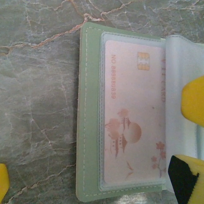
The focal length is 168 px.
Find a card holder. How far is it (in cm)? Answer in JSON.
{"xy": [88, 127], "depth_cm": 9.7}
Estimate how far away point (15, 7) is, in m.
0.101
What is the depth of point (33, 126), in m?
0.099
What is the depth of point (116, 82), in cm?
10.2
